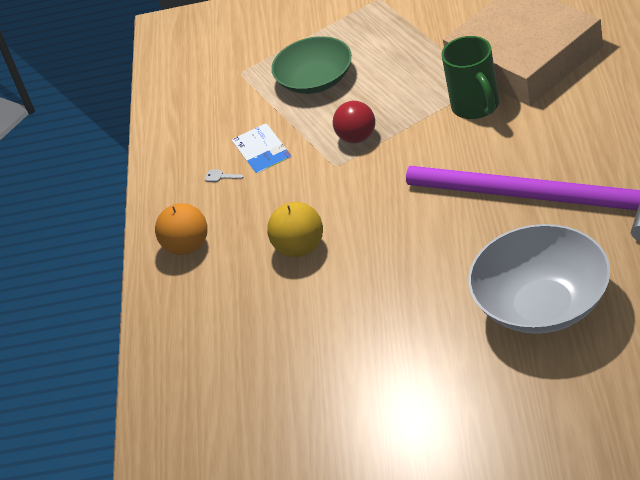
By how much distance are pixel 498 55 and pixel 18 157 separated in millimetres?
1694

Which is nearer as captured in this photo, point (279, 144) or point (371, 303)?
point (371, 303)

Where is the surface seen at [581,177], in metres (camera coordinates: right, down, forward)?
(0.326, -0.078, 1.920)

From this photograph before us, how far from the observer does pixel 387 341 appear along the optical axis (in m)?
1.79

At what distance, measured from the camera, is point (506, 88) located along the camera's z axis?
6.724ft

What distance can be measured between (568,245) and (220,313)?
16.83 inches

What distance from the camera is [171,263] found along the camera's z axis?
6.425 ft

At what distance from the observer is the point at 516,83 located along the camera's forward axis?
6.642 ft

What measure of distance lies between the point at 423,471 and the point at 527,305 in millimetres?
253

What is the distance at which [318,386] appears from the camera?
5.788 feet

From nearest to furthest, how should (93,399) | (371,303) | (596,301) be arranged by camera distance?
1. (596,301)
2. (371,303)
3. (93,399)

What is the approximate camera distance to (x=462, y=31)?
2.10 metres

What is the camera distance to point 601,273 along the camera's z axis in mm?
1755

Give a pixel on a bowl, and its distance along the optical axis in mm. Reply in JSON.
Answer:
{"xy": [539, 278], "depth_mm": 1808}

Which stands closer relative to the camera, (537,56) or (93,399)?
(537,56)

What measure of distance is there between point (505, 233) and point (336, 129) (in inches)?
12.77

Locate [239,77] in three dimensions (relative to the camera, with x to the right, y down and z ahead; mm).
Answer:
(-115, -233, 2204)

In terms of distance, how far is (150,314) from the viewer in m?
1.90
